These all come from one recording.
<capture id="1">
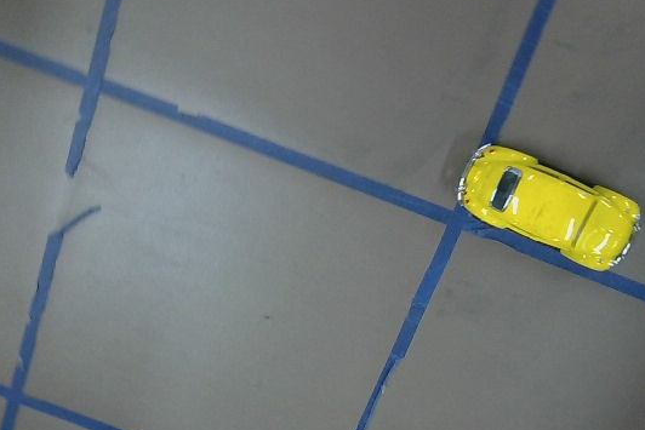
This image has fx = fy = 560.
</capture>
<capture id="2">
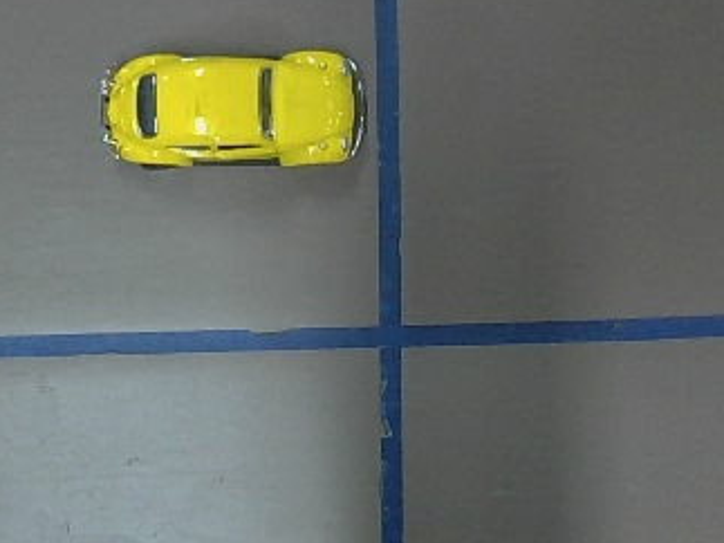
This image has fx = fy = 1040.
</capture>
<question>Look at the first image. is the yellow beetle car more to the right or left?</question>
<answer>Right.</answer>
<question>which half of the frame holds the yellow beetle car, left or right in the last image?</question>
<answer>Left.</answer>
